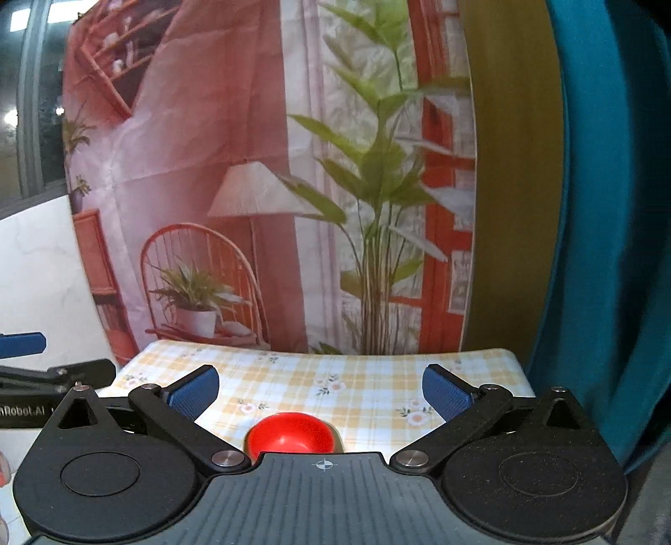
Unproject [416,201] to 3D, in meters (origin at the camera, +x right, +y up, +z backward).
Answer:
(0.192, 0.183, -0.591)

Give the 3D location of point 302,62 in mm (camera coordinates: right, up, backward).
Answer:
(-37, 473, -519)

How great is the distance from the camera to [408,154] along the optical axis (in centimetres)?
55.7

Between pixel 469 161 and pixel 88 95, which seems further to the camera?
pixel 88 95

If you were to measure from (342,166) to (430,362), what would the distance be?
449 mm

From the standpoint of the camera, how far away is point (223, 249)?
2.428ft

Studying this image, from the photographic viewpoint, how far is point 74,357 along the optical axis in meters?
1.01

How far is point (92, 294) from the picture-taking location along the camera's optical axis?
3.126ft

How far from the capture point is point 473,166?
0.53 meters

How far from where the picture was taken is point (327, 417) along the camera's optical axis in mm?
527

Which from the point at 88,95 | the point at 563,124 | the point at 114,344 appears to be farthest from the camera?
the point at 114,344

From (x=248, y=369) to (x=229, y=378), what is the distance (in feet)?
0.16

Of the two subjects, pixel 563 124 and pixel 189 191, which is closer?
pixel 563 124

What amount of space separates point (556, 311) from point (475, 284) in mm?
209

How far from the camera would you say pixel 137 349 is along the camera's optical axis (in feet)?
3.26

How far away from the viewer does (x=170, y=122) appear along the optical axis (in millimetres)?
630

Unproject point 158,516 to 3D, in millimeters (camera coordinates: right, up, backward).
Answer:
(-26, -37, -36)

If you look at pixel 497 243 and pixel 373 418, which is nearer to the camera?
pixel 373 418

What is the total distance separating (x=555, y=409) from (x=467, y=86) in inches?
24.85

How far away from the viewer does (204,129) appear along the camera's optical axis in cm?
62.3

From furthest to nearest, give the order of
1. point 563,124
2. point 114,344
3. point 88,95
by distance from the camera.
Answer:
1. point 114,344
2. point 88,95
3. point 563,124

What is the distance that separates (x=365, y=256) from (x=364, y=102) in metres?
0.33

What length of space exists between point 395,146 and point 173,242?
0.60 m
